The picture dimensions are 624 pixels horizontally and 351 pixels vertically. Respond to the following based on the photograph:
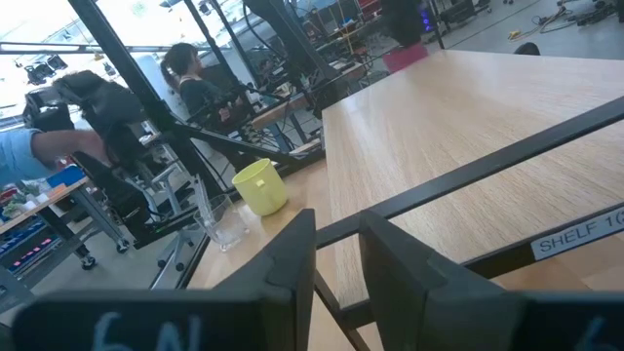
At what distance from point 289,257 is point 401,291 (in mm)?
27

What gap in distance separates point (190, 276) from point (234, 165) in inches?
12.32

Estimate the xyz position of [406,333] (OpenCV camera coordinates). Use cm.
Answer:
(2.1, 3.6, 7.2)

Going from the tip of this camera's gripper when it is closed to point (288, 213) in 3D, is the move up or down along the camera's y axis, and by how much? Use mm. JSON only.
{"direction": "down", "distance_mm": 51}

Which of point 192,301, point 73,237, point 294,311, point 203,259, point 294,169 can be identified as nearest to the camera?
point 192,301

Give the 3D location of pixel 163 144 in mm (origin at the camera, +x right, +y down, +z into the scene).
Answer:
(-354, -75, 756)

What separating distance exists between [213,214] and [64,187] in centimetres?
366.0

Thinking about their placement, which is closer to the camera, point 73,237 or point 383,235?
point 383,235

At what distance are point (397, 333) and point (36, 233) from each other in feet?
15.125

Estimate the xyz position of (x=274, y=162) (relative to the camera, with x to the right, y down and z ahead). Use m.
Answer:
(-0.092, -0.034, 0.787)

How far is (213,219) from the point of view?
2.467ft

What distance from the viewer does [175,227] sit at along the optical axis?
2.827 ft

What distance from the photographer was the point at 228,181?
0.833m

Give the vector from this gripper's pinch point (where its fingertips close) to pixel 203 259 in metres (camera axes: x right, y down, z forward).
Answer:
(-0.222, 0.144, 0.509)

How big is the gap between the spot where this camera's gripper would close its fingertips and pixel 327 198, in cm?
47.1

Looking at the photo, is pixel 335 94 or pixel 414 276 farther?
pixel 335 94

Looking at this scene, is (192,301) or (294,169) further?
(294,169)

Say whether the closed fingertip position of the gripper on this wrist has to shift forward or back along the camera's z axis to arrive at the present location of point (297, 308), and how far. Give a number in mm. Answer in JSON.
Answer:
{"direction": "back", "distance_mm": 46}

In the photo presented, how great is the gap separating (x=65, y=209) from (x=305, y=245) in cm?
455.7

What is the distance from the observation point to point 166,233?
0.869 metres

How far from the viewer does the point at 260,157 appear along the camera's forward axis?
2.534 ft

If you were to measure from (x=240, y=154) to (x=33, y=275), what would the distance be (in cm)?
393.4

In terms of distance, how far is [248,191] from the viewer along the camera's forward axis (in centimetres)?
60.2

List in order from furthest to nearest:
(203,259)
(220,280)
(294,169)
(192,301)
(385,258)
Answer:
(294,169) → (203,259) → (220,280) → (385,258) → (192,301)

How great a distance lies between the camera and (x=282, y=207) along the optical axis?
0.641 meters

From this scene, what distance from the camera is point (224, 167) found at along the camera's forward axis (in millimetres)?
820

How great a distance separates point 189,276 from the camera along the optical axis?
0.583 meters
